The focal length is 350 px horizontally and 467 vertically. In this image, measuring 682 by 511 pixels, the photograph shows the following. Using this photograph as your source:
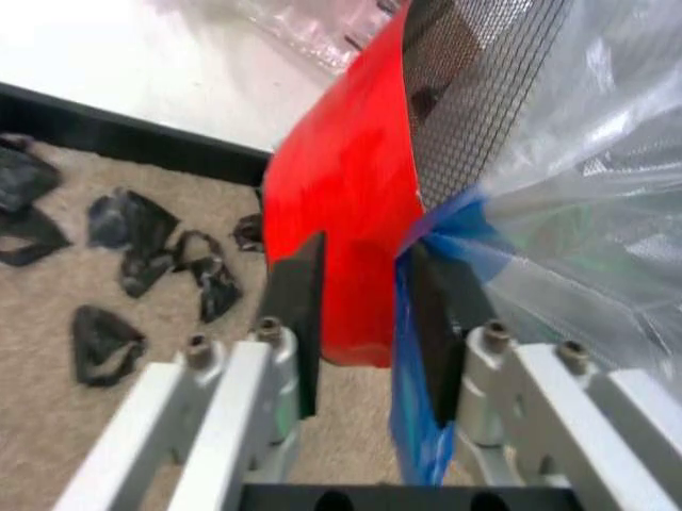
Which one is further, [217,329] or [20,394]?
[217,329]

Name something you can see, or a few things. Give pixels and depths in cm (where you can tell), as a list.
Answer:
- bag (607, 202)
- bin (352, 202): 19.8 cm

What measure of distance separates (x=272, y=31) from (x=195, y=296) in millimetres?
237

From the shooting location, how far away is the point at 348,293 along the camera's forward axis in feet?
0.697

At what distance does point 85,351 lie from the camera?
0.332 m

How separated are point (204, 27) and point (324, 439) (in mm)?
367

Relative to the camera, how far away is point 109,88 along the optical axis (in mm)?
369

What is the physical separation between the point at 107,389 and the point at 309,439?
0.211 metres

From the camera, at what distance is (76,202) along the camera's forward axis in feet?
1.251

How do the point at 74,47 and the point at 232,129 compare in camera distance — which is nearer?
the point at 74,47

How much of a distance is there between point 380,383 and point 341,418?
0.260 ft

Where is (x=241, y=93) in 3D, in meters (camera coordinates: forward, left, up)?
(0.420, 0.119, 0.150)

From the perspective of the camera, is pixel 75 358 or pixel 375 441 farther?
pixel 375 441

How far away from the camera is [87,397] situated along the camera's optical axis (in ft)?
1.041

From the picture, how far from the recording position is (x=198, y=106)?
417 millimetres

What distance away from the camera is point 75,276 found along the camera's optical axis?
0.353 meters

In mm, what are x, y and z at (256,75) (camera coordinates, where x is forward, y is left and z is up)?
(409, 98, 163)

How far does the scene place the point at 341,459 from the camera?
1.357 feet
